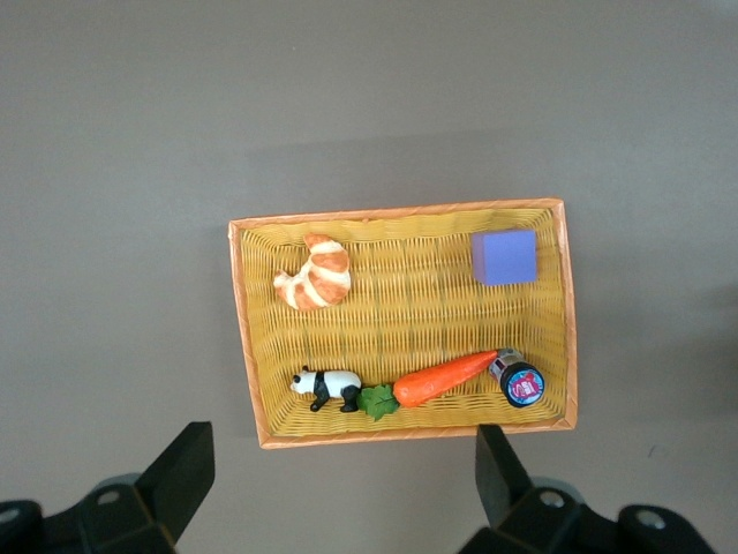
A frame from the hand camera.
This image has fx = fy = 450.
Estimate how far the basket at column 416, row 312 lies from the croissant at column 321, row 283 in the physical scene.
Options: 7.0 centimetres | 13.7 centimetres
13.7 centimetres
Do you know how wide the basket at column 416, row 312 is?
Options: 49.1 centimetres | 27.7 centimetres
27.7 centimetres
How long is the basket at column 416, row 312, measured along its longest visible side?
Options: 183.5 centimetres | 110.0 centimetres | 39.5 centimetres | 65.9 centimetres
39.5 centimetres
How far back from the lens is the croissant at column 321, row 283?
Options: 53.8 centimetres | 25.6 centimetres
53.8 centimetres
